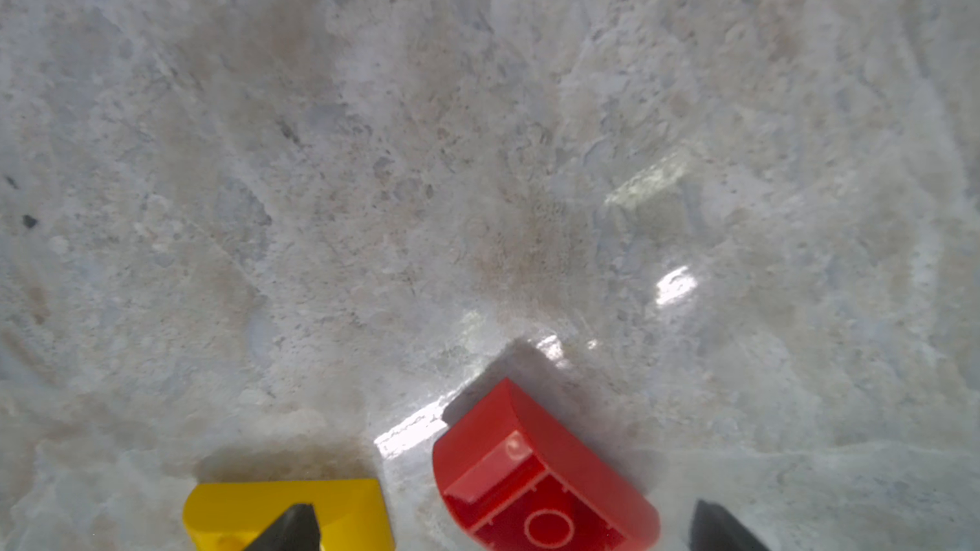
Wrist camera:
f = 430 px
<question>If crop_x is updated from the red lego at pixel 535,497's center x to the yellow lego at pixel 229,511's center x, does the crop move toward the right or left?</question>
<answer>Left</answer>
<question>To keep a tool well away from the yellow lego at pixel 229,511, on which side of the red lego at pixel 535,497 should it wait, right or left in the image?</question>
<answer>Right</answer>
